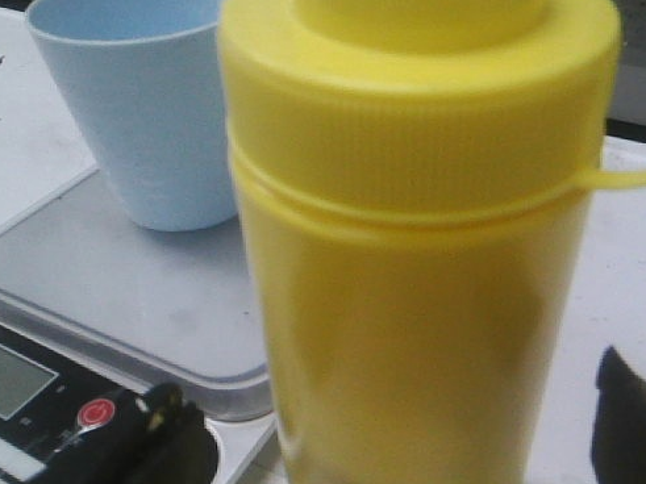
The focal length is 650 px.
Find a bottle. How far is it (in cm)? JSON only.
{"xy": [419, 91], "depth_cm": 8.2}
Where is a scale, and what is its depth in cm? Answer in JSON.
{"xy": [150, 308], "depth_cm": 23.0}
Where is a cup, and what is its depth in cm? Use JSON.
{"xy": [144, 20], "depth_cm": 25.6}
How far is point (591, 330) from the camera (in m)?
0.272
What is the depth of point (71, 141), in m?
0.391
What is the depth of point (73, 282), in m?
0.241
